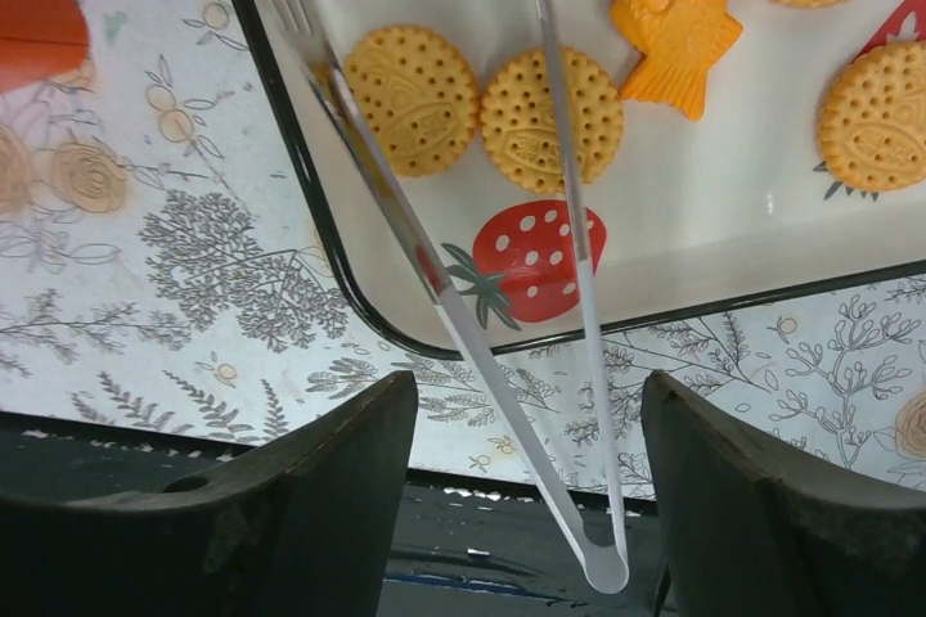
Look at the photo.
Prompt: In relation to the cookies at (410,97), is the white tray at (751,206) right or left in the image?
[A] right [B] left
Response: A

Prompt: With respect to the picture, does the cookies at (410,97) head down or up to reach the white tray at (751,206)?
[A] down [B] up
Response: A

